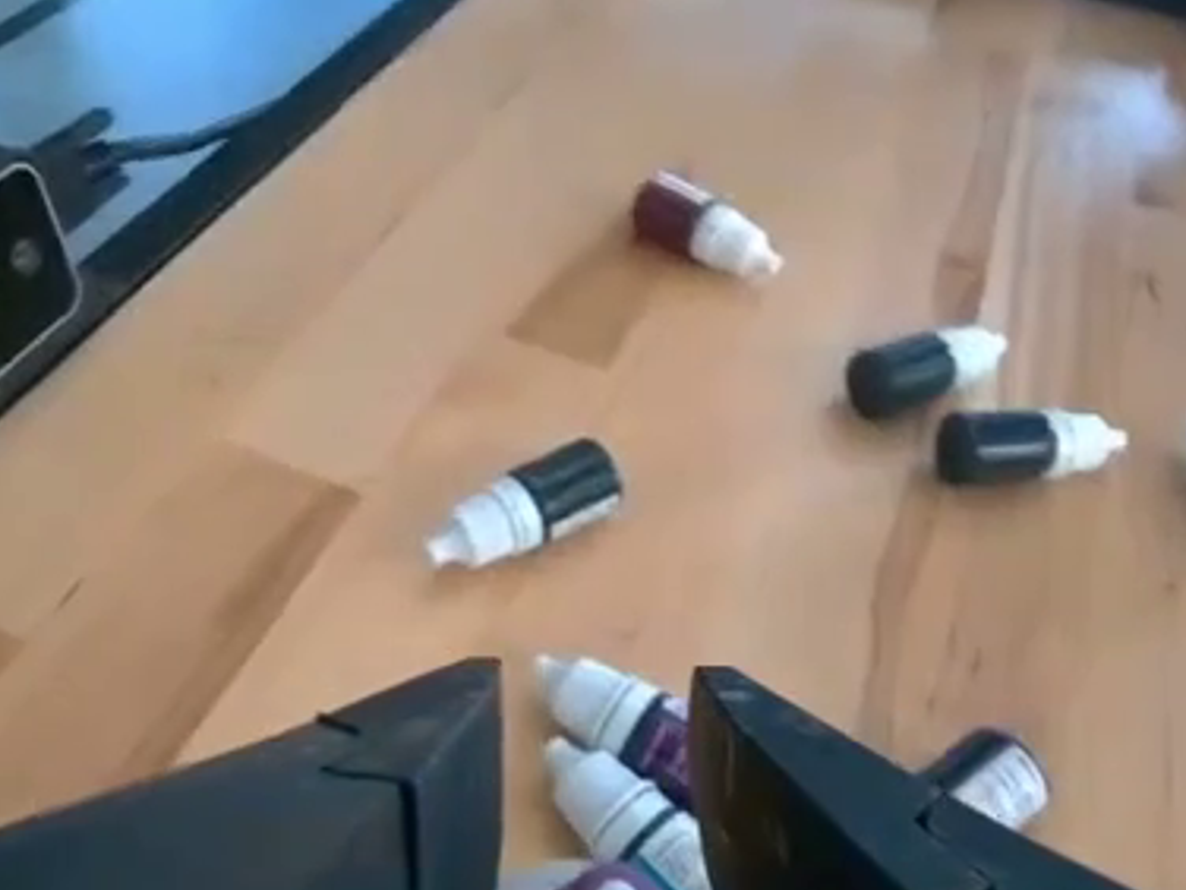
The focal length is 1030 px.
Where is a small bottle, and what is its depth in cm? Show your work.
Location: (559, 493)
Edges: (430, 552), (613, 468)
Size in pixels = sqrt((613 - 430)**2 + (552 - 468)**2) = 201 px
Physical size ~ 4.8 cm
Distance = focal length * physical size / size in pixels = 1030 * 4.8 / 201 = 24.6 cm
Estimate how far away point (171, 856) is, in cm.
5.4
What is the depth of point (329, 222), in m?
0.32
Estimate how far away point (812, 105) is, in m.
0.39
